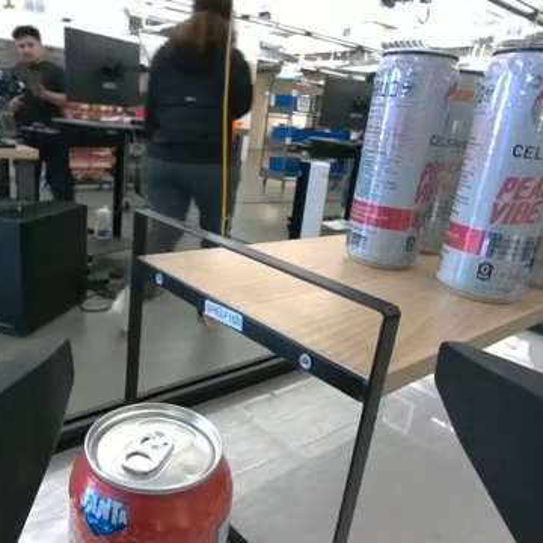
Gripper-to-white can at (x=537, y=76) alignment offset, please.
0.183 metres right, 0.069 metres up
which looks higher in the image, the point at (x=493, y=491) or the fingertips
the fingertips
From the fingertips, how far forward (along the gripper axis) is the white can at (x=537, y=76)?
0.216 metres
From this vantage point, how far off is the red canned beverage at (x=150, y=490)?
0.170 metres
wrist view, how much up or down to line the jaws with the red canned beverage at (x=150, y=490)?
0.073 metres down
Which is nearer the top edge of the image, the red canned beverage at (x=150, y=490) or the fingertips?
the fingertips
